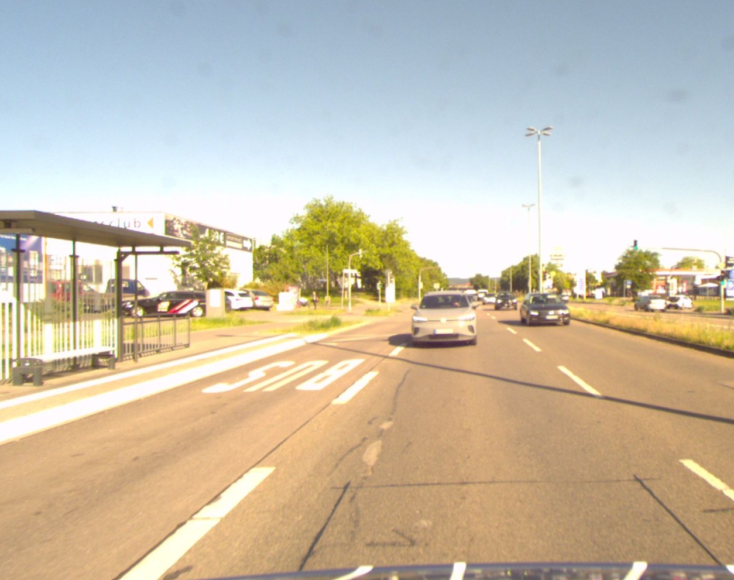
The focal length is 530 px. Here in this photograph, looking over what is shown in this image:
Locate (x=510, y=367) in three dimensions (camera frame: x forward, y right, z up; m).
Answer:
(11.28, 3.22, -1.70)

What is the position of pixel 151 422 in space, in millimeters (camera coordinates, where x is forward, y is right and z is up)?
(8037, -2862, -1841)

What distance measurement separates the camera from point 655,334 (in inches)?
595

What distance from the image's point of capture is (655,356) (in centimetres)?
1195

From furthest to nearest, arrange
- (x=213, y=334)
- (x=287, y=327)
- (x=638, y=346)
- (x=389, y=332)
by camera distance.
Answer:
(x=287, y=327)
(x=389, y=332)
(x=213, y=334)
(x=638, y=346)

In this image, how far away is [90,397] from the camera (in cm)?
929

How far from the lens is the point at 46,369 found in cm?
959

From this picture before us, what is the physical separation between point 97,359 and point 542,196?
1432 inches

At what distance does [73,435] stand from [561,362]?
29.7 feet

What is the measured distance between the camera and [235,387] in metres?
10.6

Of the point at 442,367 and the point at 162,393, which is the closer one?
the point at 162,393

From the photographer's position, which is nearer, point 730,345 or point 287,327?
point 730,345

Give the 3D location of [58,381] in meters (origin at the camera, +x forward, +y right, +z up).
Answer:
(10.83, -5.41, -1.67)

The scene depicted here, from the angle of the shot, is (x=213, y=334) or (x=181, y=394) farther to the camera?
(x=213, y=334)

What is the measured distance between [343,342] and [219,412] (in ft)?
34.7

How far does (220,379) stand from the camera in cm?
1184

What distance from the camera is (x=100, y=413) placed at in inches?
338

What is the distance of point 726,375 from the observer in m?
8.95

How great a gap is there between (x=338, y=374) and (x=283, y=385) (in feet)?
4.77

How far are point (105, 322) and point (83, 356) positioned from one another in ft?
4.00

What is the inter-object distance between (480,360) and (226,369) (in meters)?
5.85

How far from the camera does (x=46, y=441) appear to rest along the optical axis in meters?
7.39

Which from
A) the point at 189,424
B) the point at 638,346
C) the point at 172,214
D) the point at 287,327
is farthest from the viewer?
the point at 172,214
